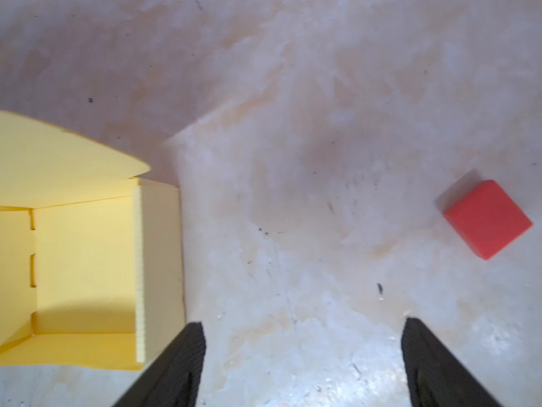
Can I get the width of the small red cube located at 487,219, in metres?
~0.032 metres

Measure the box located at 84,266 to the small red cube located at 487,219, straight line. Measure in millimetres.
~294 millimetres

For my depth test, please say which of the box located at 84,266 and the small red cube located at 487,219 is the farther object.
the box

